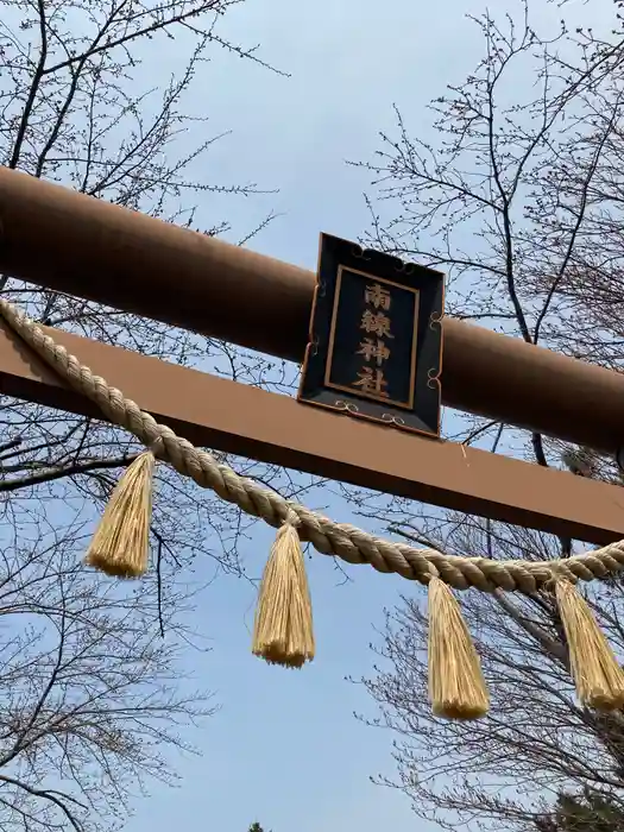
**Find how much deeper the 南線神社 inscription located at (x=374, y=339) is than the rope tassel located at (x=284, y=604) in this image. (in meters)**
0.95 meters

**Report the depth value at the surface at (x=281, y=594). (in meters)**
3.82 meters

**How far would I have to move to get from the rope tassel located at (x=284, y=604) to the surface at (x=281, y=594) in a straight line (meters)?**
0.04 meters

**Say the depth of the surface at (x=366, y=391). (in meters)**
4.62 meters

